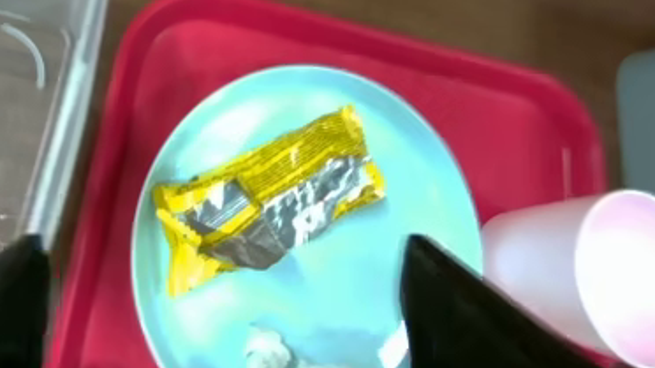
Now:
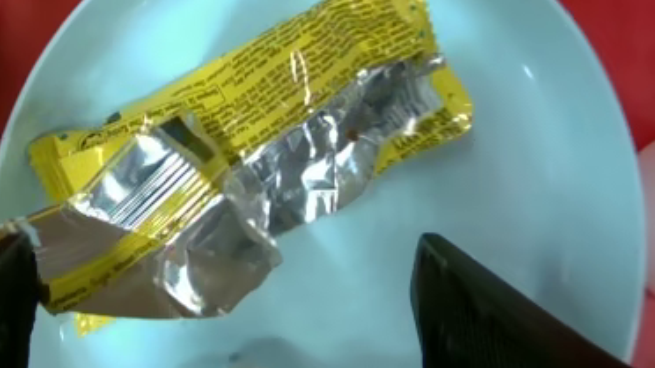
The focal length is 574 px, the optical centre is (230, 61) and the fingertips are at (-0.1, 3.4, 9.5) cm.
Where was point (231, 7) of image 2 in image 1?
[258, 123]
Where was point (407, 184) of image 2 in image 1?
[350, 226]
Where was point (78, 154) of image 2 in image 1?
[176, 196]
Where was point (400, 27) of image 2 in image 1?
[349, 140]
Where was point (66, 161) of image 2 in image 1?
[168, 199]
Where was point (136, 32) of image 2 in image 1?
[207, 133]
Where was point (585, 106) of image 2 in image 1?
[449, 189]
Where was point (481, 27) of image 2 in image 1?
[393, 143]
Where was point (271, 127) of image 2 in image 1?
[280, 188]
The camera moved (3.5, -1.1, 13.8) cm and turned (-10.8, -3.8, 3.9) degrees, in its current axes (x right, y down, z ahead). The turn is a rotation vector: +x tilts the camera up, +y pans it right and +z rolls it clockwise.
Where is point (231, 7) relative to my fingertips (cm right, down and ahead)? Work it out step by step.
Same point in image 1: (258, 123)
Lens distortion: small
With the camera's turn undone = (258, 123) rotated by (10.8, 3.8, -3.9) degrees = (297, 11)
Shift in x = 297 - 231 = 66 px
Pixels from centre = 297 - 230 = 67 px
Depth = (focal length * move right - pixels from centre * move ahead) / shift = (574 * 3.5 - 67 * 13.8) / 66 = (2009 - 924.6) / 66 = 1084.4 / 66 = 16.4 cm
Right of the camera = (x - centre x) * depth / focal length = (231 - 230) * 16.4 / 574 = 0.0 cm
Down from the camera = (y - centre y) * depth / focal length = (7 - 61) * 16.4 / 574 = -1.5 cm
Offset = (right, down, depth) - fingertips = (0.0, -1.5, 16.4) - (-0.1, 3.4, 9.5) = (0.1, -4.9, 6.9) cm
Is that point where the fingertips would close? no
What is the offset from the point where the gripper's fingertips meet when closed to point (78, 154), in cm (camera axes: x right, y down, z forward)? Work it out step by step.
Same point in image 1: (176, 196)
Lens distortion: small
With the camera's turn undone = (176, 196) rotated by (10.8, 3.8, -3.9) degrees = (221, 87)
Shift in x = 221 - 78 = 143 px
Pixels from centre = 221 - 230 = -9 px
Depth = (focal length * move right - pixels from centre * move ahead) / shift = (574 * 3.5 - (-9) * 13.8) / 143 = (2009 - (-124.2)) / 143 = 2133.2 / 143 = 14.9 cm
Right of the camera = (x - centre x) * depth / focal length = (78 - 230) * 14.9 / 574 = -3.9 cm
Down from the camera = (y - centre y) * depth / focal length = (154 - 61) * 14.9 / 574 = 2.4 cm
Offset = (right, down, depth) - fingertips = (-3.9, 2.4, 14.9) - (-0.1, 3.4, 9.5) = (-3.8, -1.0, 5.4) cm
Is that point where the fingertips would close? no
